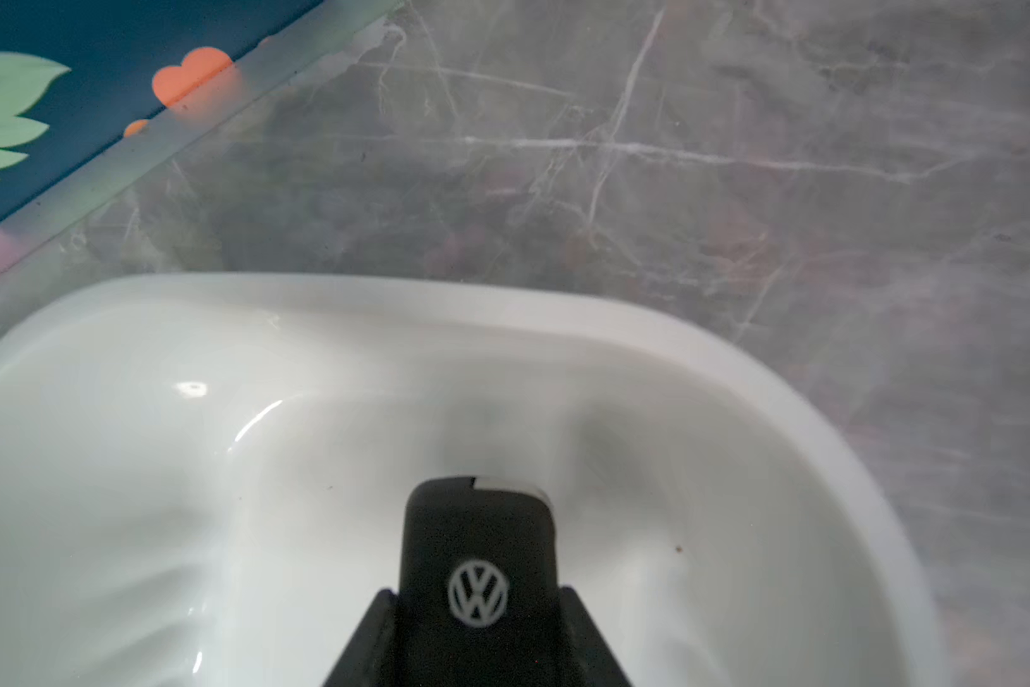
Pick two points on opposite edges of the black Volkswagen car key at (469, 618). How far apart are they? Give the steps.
Physical span: about 2.9 cm
Opposite edges: (397, 618), (556, 619)
Span in the image = sqrt((556 - 397)^2 + (619 - 618)^2) = 159 px
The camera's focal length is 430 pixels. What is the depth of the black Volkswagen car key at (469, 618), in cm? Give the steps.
Distance = focal length * physical span / span in the image = 430 * 2.9 / 159 = 7.8 cm
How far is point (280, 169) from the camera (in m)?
0.149
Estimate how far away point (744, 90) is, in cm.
12.9
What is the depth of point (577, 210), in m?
0.132
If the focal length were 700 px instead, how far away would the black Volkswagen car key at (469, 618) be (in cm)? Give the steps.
Distance = focal length * physical span / span in the image = 700 * 2.9 / 159 = 12.8 cm
